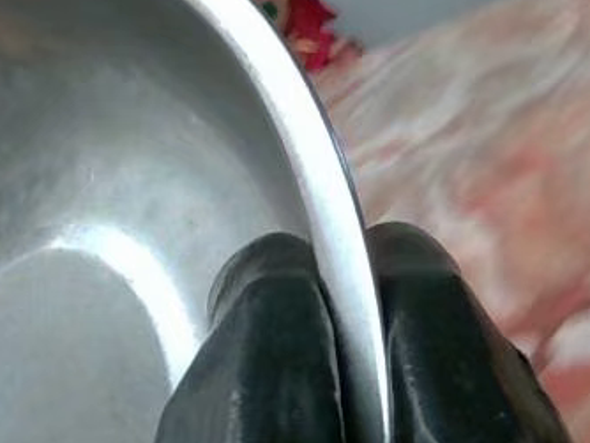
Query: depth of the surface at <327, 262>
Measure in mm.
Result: About 74 millimetres.
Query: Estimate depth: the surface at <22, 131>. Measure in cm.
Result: About 16.4 centimetres.
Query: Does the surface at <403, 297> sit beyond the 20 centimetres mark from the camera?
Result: No.
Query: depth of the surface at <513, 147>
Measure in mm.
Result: About 436 millimetres.
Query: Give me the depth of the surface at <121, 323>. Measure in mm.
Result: About 136 millimetres.
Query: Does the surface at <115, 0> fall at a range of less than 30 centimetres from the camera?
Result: Yes.
